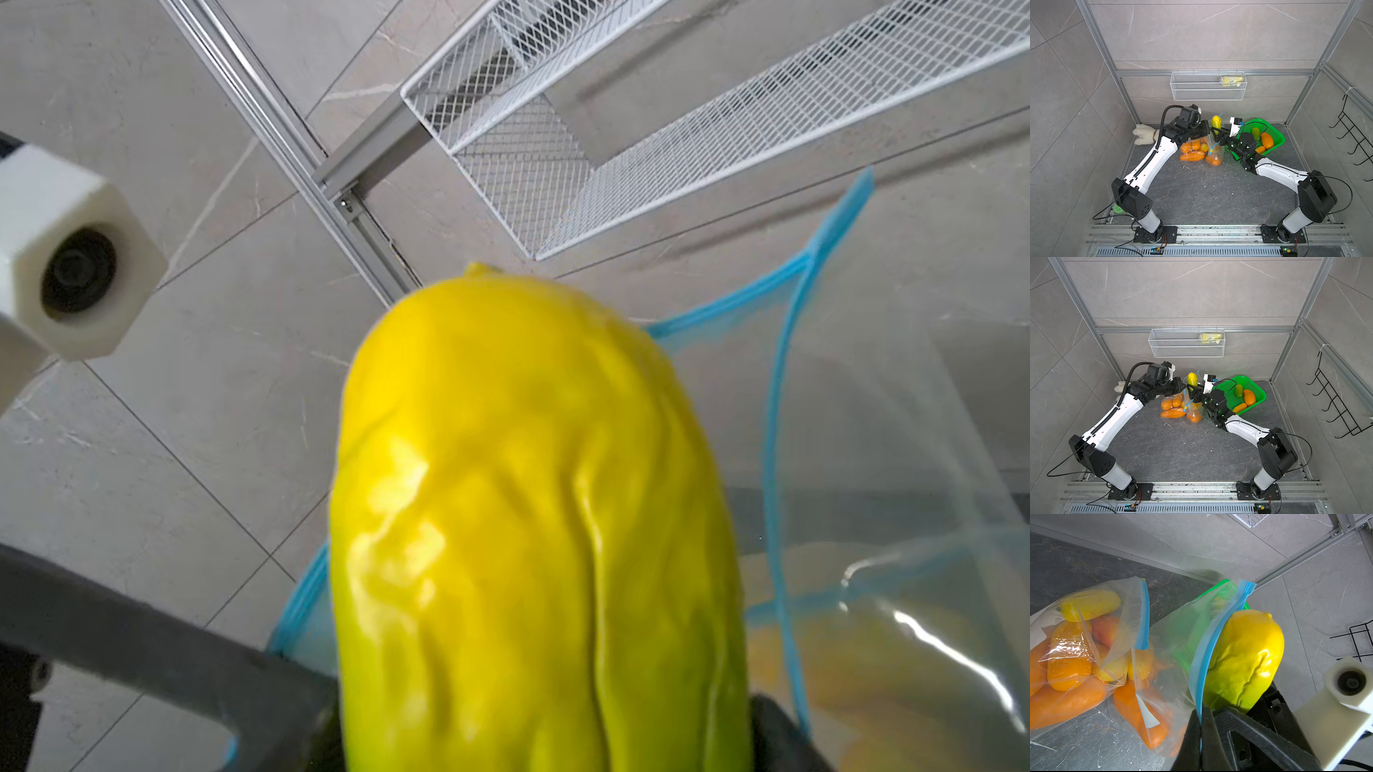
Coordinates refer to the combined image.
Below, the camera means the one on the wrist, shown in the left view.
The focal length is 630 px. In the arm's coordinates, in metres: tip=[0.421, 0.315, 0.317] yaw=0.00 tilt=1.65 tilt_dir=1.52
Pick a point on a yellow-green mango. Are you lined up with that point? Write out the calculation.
Yellow-green mango: at (529, 529)
Spot straight below the gripper: (553, 722)
Gap right in the image ~ 0.018 m (as if seen from straight overhead; perspective puts the point's pixel left of the landing spot)
Gap up in the image ~ -0.010 m (as if seen from straight overhead; perspective puts the point's pixel above the landing spot)
Image right, in the arm's axes = (cos(yaw), sin(yaw)) = (cos(0.00), sin(0.00)) = (1.000, 0.000)
Image up, in the arm's axes = (-sin(yaw), cos(yaw)) = (0.000, 1.000)
Move = gap right * image right + gap up * image up = 0.018 * (1.000, 0.000) + (-0.010) * (0.000, 1.000) = (0.018, -0.010) m
Goal = tip + move = (0.421, 0.315) + (0.018, -0.010) = (0.439, 0.305) m
Length of the move = sqrt(0.018**2 + (-0.010)**2) = 0.021 m
Lined up (within 0.02 m)? 0.021 >= 0.02, so no
